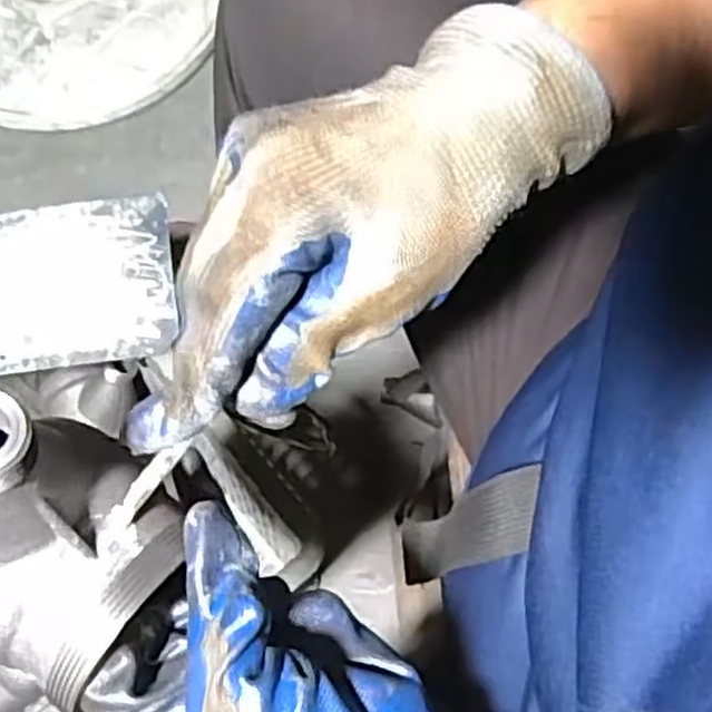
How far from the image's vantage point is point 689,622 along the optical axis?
0.704 feet

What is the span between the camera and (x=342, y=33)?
1.442 ft

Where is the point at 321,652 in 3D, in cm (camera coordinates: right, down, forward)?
(-1.1, 9.6, 25.8)

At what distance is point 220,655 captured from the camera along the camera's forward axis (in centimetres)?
22.9

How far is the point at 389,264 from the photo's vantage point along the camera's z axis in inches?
9.48

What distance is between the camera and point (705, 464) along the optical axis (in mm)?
225

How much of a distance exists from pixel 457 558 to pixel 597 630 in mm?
126

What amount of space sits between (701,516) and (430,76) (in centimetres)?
14.4

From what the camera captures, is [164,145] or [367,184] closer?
[367,184]

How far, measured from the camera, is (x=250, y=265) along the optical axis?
23.0 centimetres

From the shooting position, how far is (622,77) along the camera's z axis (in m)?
0.274

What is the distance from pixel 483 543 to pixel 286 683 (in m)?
0.131

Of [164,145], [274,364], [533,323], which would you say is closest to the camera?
[274,364]

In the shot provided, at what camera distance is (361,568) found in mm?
775

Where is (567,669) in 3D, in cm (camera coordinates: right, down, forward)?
(6.9, 10.3, 26.8)

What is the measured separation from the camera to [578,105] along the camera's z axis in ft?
0.838

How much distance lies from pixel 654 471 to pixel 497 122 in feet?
0.344

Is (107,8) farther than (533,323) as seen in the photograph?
Yes

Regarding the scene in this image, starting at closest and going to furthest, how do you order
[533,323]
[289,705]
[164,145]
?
[289,705] → [533,323] → [164,145]

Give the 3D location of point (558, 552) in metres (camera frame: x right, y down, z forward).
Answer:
(0.069, 0.068, 0.288)

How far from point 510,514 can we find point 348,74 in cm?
24.8

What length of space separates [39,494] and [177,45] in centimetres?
81.6

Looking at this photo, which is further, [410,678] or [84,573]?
[410,678]
